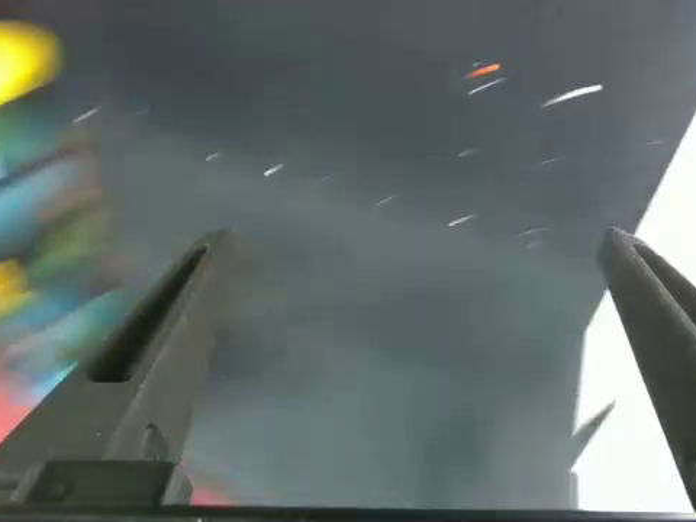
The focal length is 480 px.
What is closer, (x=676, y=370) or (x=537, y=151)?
(x=676, y=370)

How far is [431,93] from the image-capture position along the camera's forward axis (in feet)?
1.21

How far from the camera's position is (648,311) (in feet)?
0.32

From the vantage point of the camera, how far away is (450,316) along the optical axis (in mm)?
356

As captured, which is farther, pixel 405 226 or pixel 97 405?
pixel 405 226

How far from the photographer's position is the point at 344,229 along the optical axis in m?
0.43

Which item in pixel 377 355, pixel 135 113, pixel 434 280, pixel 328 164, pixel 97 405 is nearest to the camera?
pixel 97 405

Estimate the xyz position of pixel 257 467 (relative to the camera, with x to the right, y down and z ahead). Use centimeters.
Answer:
(-5.0, 11.6, 27.1)

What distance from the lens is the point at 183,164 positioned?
0.52 m

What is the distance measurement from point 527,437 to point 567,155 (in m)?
0.20

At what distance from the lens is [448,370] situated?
320 millimetres

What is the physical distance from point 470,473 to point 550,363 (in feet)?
0.34

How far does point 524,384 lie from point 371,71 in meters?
0.26

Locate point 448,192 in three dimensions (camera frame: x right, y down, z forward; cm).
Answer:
(9.0, -6.1, 41.7)

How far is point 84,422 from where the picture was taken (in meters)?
0.07

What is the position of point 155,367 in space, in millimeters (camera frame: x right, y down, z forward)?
(-32, 18, 82)

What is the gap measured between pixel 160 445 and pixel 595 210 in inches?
14.47

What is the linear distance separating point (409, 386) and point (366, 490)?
7.3 centimetres

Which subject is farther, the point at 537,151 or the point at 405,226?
the point at 405,226

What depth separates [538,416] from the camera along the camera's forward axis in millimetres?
294

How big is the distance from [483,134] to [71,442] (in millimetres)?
357

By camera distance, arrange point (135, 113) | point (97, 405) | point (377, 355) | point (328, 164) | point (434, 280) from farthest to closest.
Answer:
point (135, 113) > point (328, 164) > point (434, 280) > point (377, 355) > point (97, 405)

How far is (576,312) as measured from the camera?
359mm
